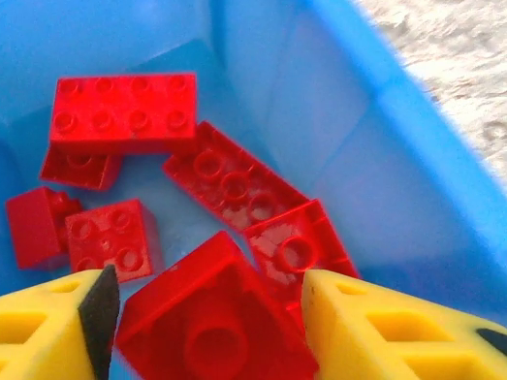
To line up with the gripper, the blue bin @ [323, 79] should be shifted sideways, as seen in the image, to the left.
The horizontal direction the red lego @ [216, 317] must move in the image to reach the blue bin @ [323, 79] is right.
the on-screen vertical direction for getting the red lego @ [216, 317] to the blue bin @ [323, 79] is up
